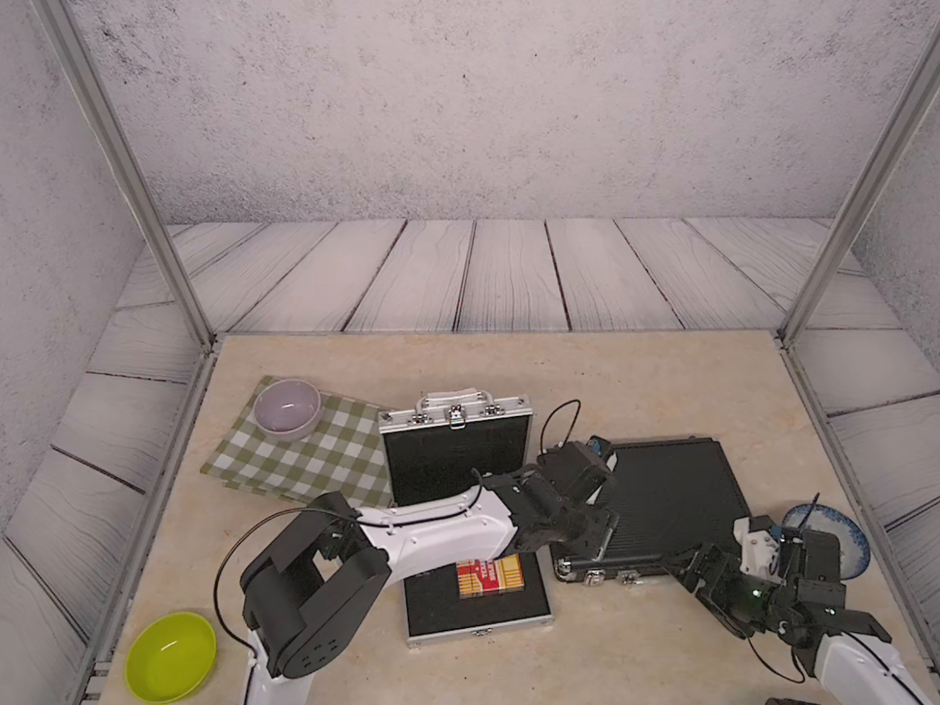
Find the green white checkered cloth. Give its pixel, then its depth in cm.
(347, 453), 105.2 cm
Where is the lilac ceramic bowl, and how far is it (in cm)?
(285, 410), 108.1 cm
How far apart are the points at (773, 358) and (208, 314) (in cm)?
111.7
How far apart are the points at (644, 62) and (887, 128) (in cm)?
39.5
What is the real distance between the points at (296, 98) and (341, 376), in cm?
48.8
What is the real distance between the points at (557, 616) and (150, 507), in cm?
69.5
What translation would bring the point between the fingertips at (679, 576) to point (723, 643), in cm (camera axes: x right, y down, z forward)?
5.1, 8.3, -2.6
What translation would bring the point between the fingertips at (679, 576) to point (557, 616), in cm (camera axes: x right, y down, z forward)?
-17.1, 5.6, -0.1
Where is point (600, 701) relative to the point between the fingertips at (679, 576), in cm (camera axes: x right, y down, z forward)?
-12.5, 14.1, -6.5
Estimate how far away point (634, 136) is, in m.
0.963
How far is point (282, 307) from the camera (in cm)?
122.9
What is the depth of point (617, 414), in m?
1.116
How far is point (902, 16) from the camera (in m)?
0.836
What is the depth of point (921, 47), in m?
0.859
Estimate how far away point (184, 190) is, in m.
1.025
